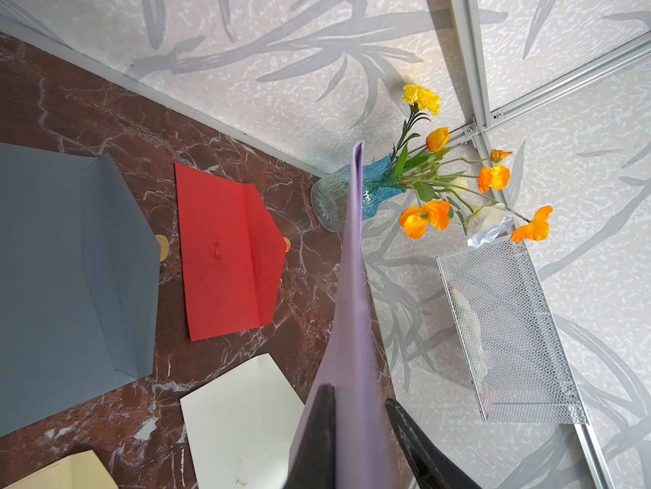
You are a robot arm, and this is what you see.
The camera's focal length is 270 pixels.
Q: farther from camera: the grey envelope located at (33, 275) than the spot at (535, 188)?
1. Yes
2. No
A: 2
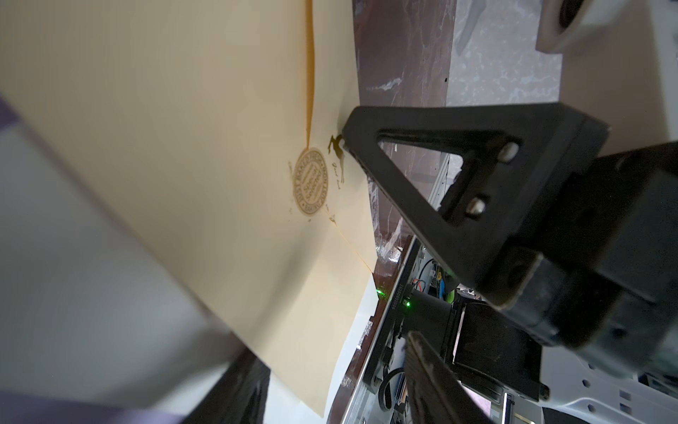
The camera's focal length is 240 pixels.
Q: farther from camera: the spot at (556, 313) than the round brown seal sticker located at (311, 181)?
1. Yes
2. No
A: 2
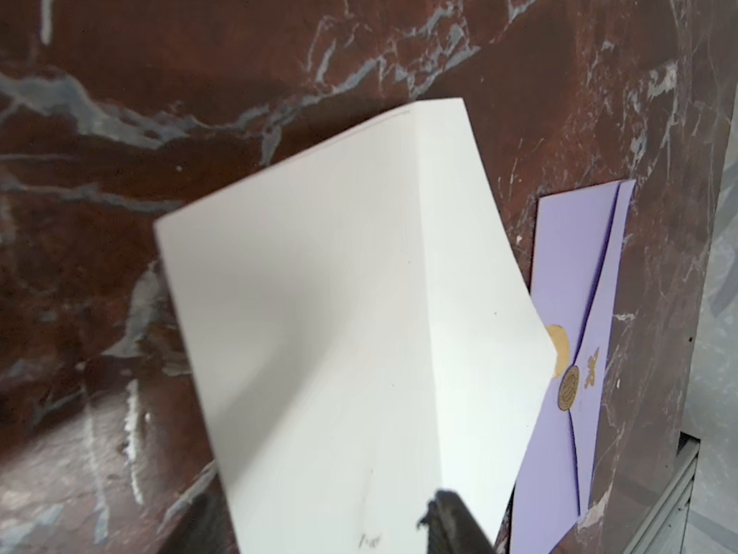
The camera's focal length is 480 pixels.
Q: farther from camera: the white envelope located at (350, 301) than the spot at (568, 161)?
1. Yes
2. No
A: 2
